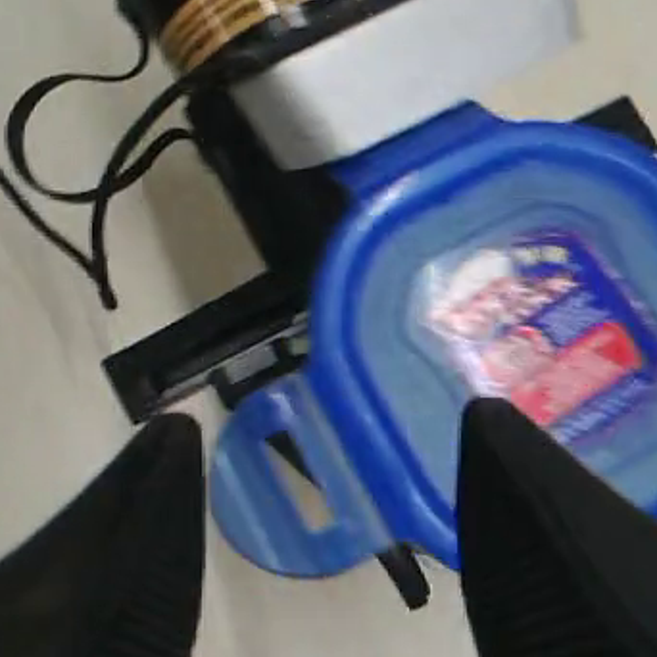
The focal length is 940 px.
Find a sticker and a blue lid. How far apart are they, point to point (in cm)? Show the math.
Sticker: pixel (536, 325), depth ≈ 19.6 cm
Blue lid: pixel (536, 264), depth ≈ 20.0 cm
Difference in the image plane ≈ 1.3 cm
Depth difference = 20.0 - 19.6 = 0.4 cm
Total distance = √(difference in the image plane² + depth difference²) = √(1.3² + 0.4²) = 1.4 cm
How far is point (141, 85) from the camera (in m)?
0.43
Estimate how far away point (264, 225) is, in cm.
24.9
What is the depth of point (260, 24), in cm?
22.5
